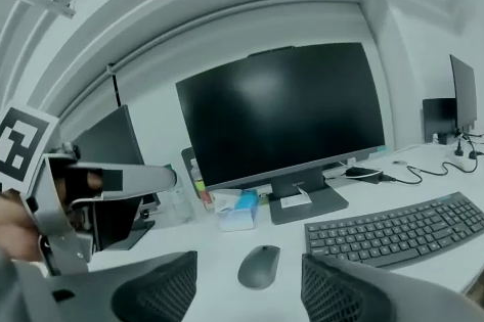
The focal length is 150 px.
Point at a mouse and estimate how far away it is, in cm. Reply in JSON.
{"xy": [258, 265], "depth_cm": 25.1}
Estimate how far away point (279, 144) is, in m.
0.38
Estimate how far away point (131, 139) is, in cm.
36.6
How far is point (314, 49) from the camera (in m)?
0.31
